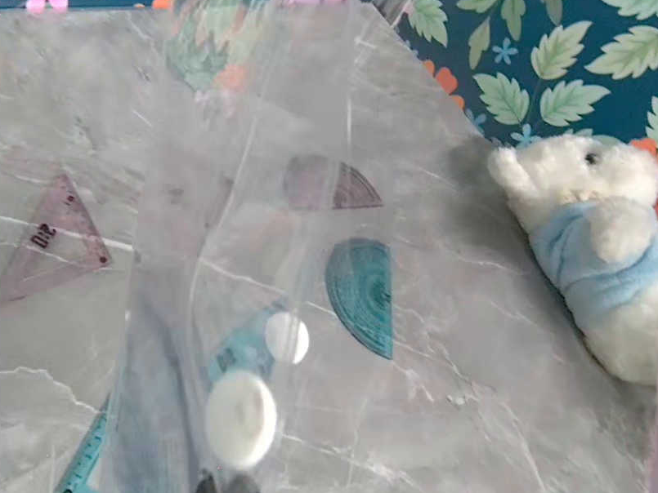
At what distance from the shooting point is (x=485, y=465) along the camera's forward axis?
418mm

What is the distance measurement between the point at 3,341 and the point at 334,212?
275 millimetres

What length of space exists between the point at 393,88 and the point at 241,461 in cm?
60.4

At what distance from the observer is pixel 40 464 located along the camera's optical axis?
27.1cm

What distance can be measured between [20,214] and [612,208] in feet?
1.398

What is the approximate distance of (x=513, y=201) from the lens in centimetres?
56.6

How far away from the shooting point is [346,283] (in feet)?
1.451

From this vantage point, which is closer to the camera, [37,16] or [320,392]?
[320,392]

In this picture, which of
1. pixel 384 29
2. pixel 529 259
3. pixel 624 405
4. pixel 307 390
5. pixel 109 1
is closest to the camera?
pixel 307 390

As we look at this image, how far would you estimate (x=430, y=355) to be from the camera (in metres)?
0.445

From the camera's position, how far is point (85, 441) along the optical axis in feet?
0.942

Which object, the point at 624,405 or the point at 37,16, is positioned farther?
the point at 624,405

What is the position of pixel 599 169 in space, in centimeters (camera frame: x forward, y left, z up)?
(53.0, -23.3, 6.7)

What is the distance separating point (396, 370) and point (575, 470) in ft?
0.500

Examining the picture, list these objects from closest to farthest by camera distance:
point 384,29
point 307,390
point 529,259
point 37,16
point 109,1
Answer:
point 307,390 < point 37,16 < point 109,1 < point 529,259 < point 384,29

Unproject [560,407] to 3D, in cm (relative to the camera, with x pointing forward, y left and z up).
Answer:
(48.6, -17.6, -11.7)

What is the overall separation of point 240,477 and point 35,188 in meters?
0.324

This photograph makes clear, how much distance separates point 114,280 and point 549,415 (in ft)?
1.142

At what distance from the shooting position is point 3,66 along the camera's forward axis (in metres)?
0.380

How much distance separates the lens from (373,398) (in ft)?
1.308

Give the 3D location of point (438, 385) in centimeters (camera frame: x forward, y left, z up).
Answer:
(43.4, -7.5, -9.4)

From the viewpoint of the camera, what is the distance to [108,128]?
1.314ft

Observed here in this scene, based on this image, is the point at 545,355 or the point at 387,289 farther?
the point at 545,355
